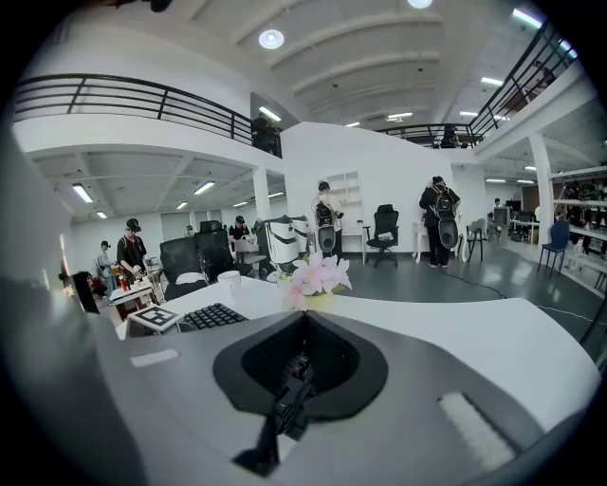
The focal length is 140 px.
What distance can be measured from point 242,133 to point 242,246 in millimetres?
2511

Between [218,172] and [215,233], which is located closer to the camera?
[215,233]

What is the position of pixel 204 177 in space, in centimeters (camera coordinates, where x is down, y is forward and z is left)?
(-157.5, 292.2, 250.3)

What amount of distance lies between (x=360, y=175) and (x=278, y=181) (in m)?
2.72

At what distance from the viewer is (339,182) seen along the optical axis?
2843 millimetres

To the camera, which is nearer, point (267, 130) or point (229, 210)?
point (267, 130)

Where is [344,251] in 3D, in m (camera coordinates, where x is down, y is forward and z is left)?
(0.227, 3.120, -0.865)

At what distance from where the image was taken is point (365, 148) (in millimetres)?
2504

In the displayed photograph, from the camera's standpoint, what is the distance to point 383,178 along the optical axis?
247.7 centimetres

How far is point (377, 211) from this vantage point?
2641 millimetres

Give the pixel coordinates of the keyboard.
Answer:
[213, 316]

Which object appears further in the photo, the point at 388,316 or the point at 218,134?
the point at 218,134

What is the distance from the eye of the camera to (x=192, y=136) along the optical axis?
1.58 metres

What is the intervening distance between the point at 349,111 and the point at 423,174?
15.532ft

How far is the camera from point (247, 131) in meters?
2.62

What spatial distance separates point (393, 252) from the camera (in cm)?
264.7

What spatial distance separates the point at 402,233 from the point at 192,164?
175.33 inches

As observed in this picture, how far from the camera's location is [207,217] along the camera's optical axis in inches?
199.72
